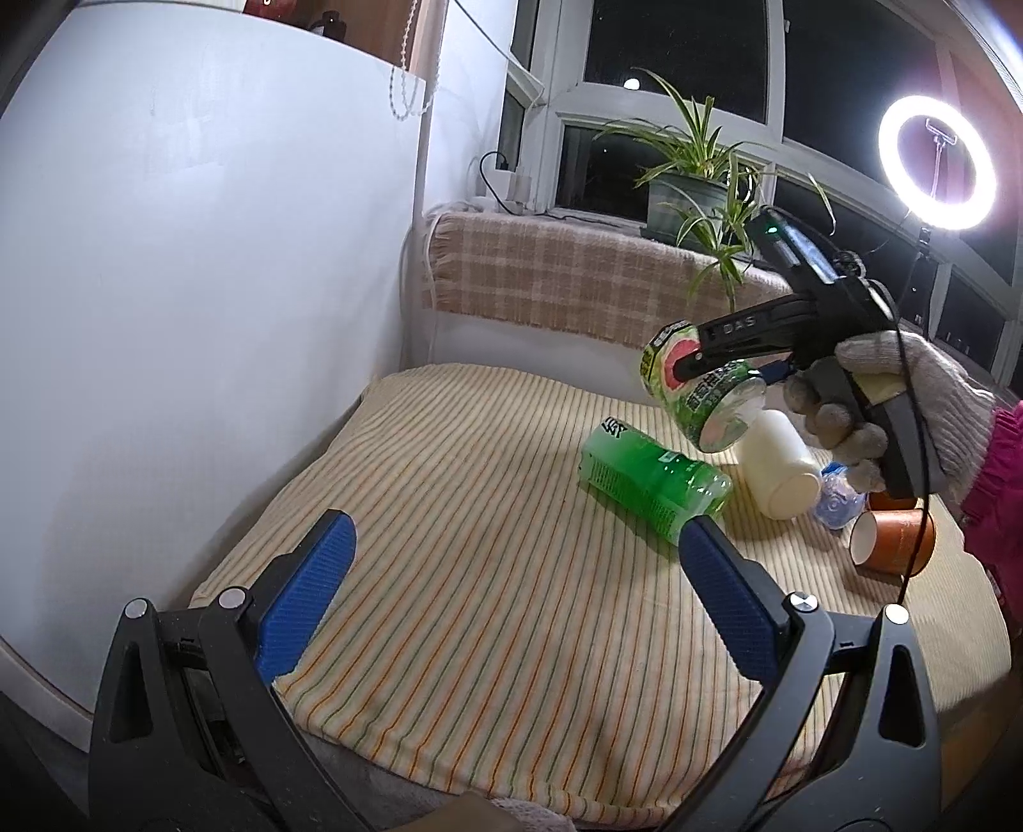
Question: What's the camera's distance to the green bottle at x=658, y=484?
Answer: 270mm.

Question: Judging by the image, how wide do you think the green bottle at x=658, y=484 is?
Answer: 55mm.

